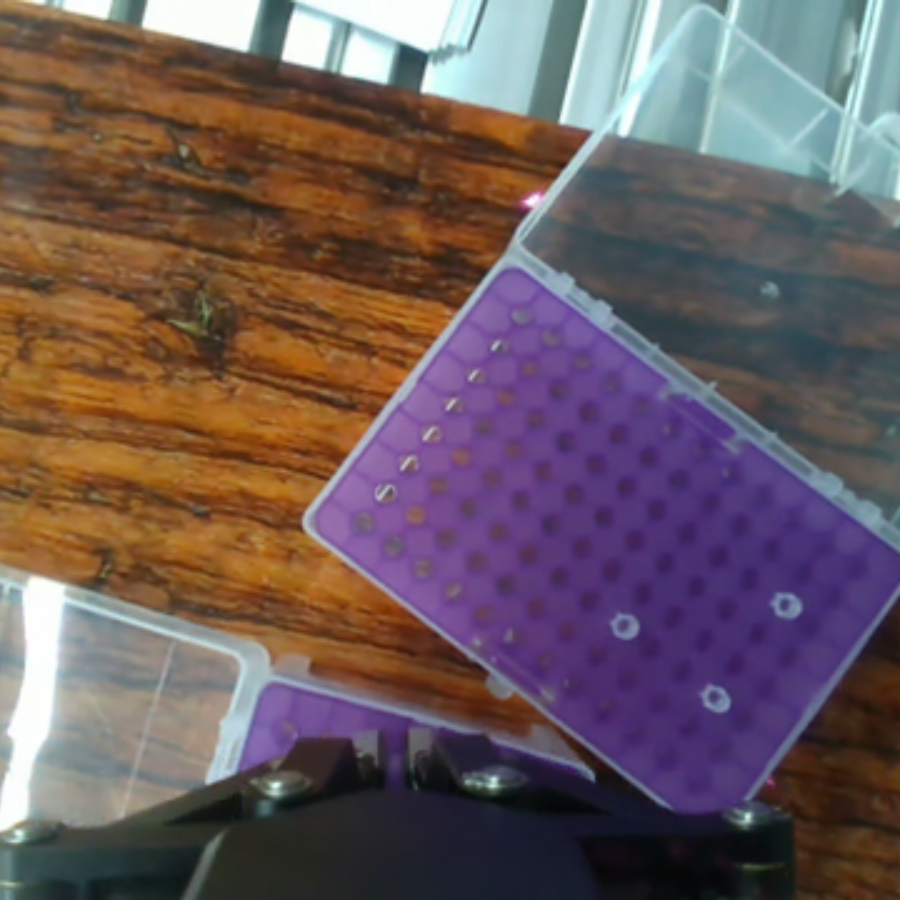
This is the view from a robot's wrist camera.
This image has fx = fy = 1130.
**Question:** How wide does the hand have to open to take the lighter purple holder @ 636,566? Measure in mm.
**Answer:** I'd put it at 79 millimeters.

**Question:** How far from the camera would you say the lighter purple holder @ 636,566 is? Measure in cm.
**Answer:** 26.5 centimeters.

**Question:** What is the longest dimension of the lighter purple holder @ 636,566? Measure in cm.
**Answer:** 12.2 centimeters end to end.

